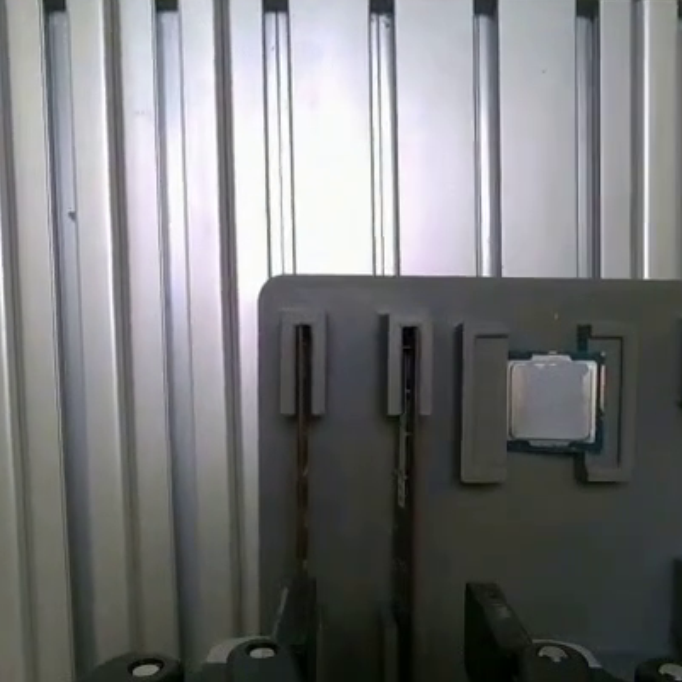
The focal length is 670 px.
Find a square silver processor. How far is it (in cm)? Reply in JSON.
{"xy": [553, 386], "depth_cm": 24.2}
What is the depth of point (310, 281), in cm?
24.2
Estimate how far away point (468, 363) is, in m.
0.239
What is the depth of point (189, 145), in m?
0.243
